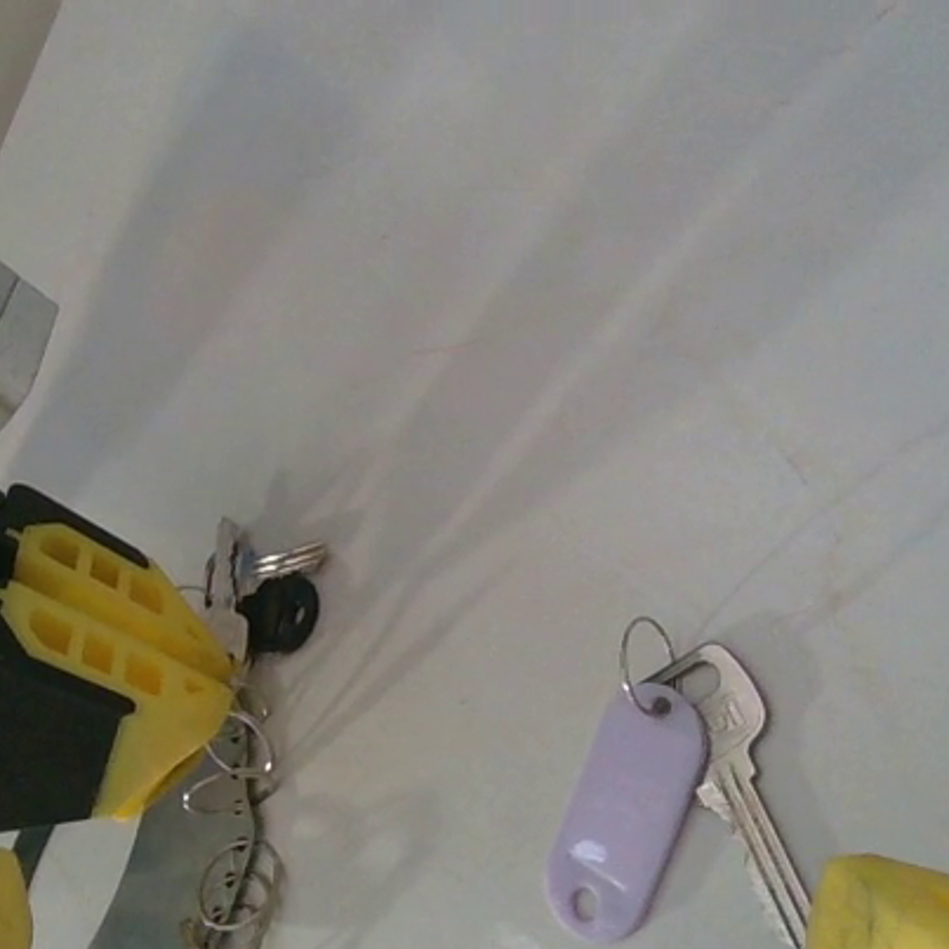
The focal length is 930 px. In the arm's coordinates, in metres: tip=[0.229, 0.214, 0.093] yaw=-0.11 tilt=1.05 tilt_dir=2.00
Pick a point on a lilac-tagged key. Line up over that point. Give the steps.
Lilac-tagged key: pixel (625, 808)
Where the gripper would land: (754, 909)
Gap right in the image ≈ -0.022 m
Gap up in the image ≈ 0.018 m
Image right, in the arm's axes = (cos(yaw), sin(yaw)) = (cos(-0.11), sin(-0.11)) = (0.994, -0.110)
Image up, in the arm's axes = (-sin(yaw), cos(yaw)) = (0.110, 0.994)
Move = gap right × image right + gap up × image up = -0.022 × (0.994, -0.110) + 0.018 × (0.110, 0.994) = (-0.020, 0.020) m
Goal = tip + move = (0.229, 0.214) + (-0.020, 0.020) = (0.209, 0.234) m
Distance to move = √((-0.020)² + 0.020²) = 0.028 m
Already lined up (within 0.02 m)? 0.028 ≥ 0.02, so no
